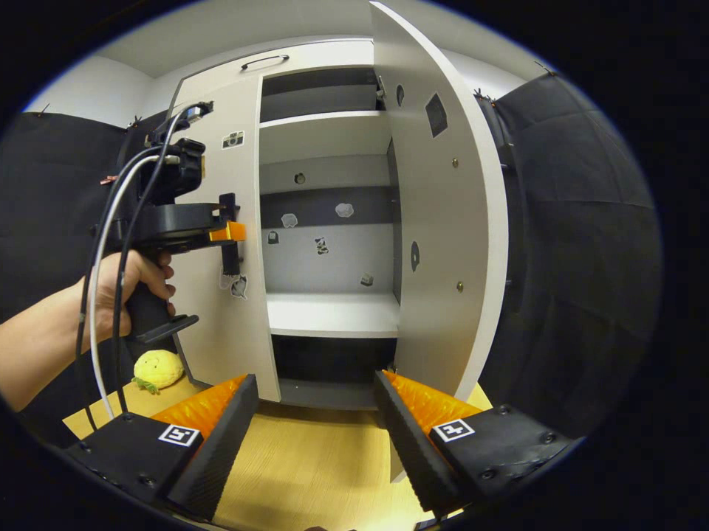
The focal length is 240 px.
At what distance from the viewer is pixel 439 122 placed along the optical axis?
139 millimetres

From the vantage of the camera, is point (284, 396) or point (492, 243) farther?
point (284, 396)

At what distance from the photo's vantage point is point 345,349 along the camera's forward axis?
59.7cm

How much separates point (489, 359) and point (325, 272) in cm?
88.5

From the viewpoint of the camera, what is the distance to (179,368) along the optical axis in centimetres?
51.2

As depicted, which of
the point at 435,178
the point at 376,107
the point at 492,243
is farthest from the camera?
the point at 376,107

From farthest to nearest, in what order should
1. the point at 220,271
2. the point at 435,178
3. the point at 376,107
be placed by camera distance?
the point at 376,107
the point at 220,271
the point at 435,178

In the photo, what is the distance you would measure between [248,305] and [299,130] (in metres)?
0.385

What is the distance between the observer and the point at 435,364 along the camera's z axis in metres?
0.181

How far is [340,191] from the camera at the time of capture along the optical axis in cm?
55.8

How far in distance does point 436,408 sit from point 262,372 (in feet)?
1.297

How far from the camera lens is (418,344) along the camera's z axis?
0.795ft

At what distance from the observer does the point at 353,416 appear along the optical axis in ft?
1.471

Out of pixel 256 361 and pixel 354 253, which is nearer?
pixel 256 361

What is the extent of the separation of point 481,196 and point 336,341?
60.7 centimetres

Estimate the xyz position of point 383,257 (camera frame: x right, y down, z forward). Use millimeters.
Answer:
(73, -24, 585)

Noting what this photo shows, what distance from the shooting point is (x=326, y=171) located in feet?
1.804

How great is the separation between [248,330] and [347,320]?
0.178 meters

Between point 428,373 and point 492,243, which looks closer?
point 492,243

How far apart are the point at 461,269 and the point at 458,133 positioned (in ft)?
0.329

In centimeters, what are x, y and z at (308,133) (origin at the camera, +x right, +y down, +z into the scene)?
(-7.9, -30.1, 39.8)

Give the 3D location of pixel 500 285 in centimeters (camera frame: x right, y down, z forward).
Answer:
(8.3, 1.1, 11.4)

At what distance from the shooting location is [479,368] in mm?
124
